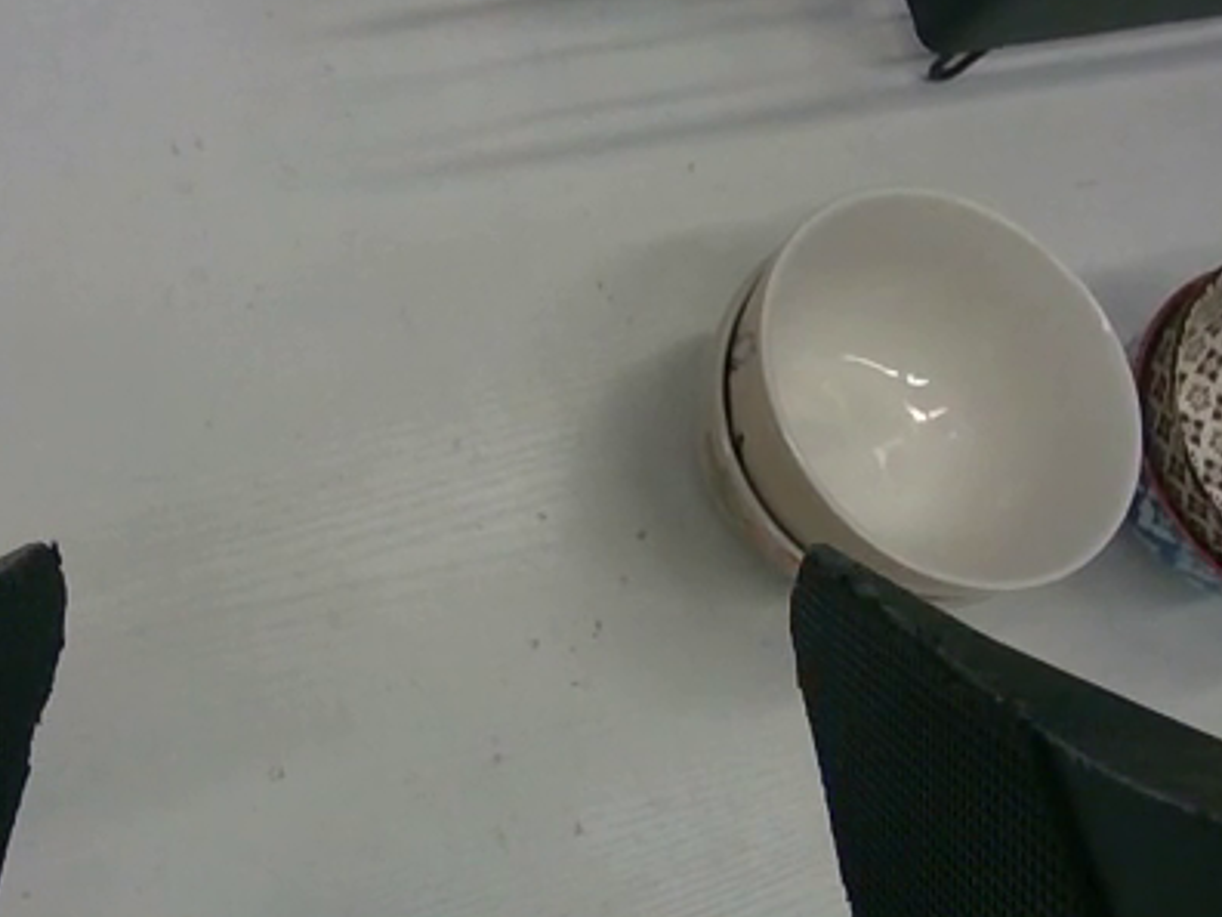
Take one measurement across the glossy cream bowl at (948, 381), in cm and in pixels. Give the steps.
Real span ≈ 11.8 cm
Edge pixels: (741, 313), (1135, 475)
Span in the image = √((1135 − 741)² + (475 − 313)²) = 426 px
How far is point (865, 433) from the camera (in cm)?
39.3
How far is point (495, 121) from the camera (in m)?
0.417
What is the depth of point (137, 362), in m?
0.373
